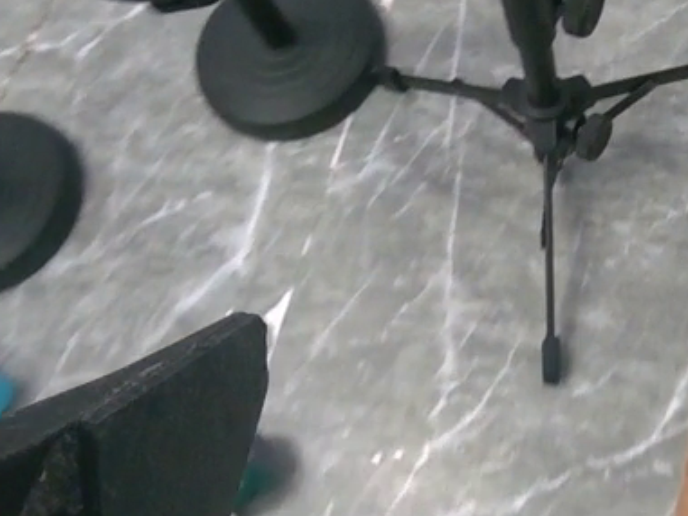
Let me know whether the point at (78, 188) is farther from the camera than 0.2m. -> yes
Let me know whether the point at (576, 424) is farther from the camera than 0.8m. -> no
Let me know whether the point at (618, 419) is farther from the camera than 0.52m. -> no
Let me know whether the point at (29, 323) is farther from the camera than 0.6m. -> no
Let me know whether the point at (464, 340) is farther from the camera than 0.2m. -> yes
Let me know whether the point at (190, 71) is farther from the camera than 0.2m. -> yes
